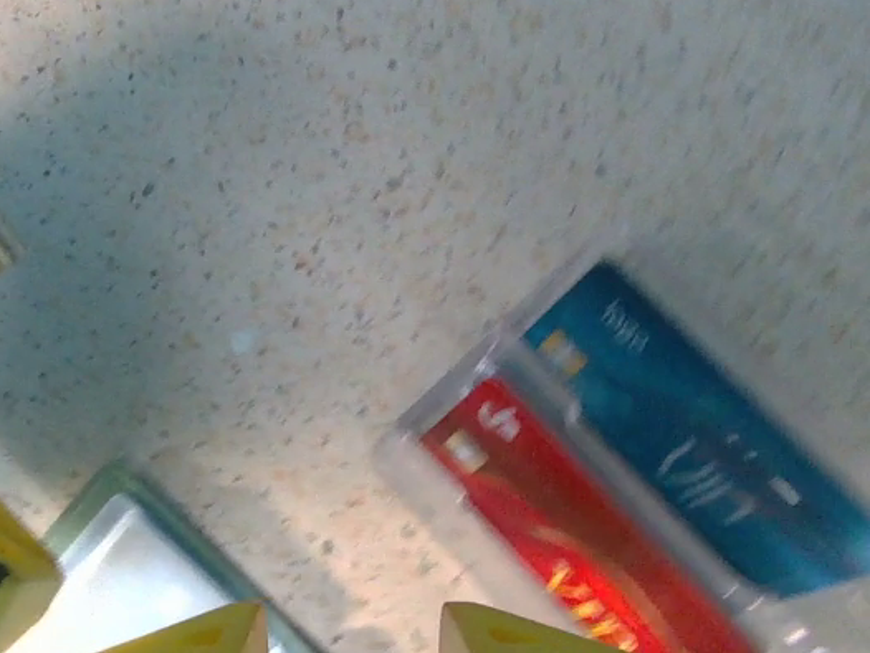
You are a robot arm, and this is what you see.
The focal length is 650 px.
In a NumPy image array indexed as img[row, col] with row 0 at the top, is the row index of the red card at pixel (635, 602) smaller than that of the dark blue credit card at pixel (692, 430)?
no
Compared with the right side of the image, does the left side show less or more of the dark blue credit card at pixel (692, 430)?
less
